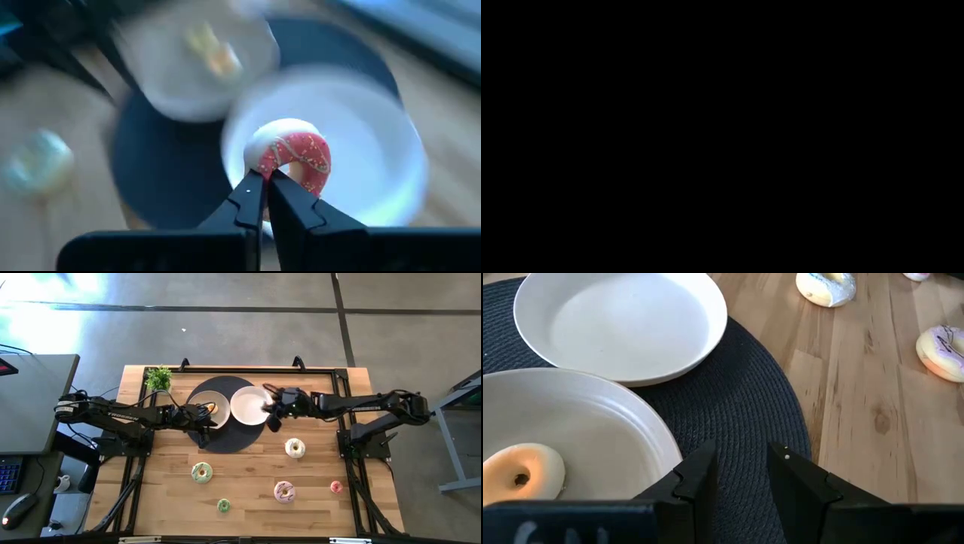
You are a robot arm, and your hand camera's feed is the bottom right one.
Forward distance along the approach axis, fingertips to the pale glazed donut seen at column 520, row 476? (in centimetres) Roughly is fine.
About 3 cm.
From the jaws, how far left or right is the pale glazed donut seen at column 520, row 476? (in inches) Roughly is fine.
Left: 6 in.
